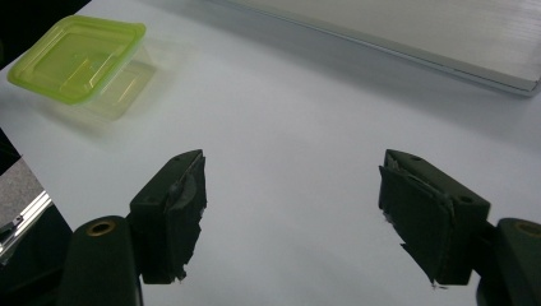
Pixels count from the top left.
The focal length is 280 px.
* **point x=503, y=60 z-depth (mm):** 206
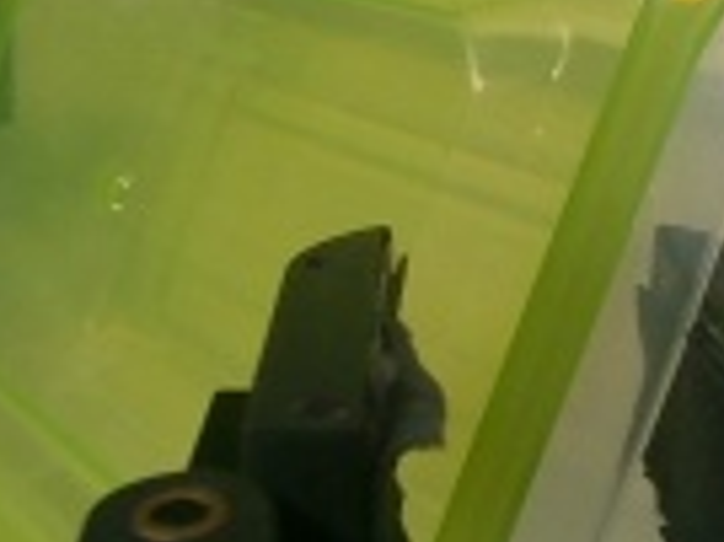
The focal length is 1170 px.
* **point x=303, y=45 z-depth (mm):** 171
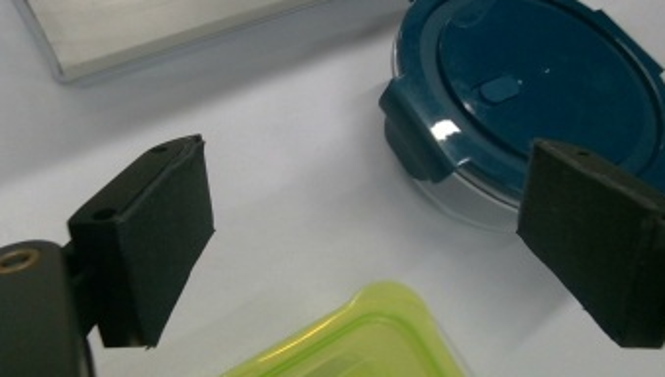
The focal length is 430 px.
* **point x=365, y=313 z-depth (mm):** 162
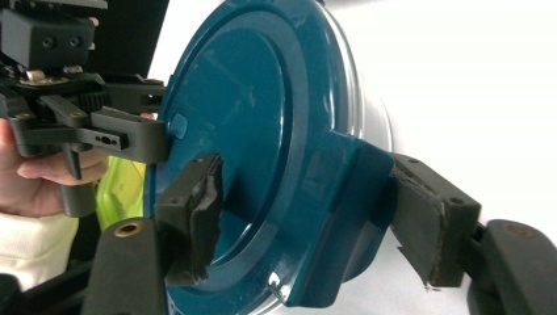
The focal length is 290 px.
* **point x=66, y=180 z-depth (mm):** 208
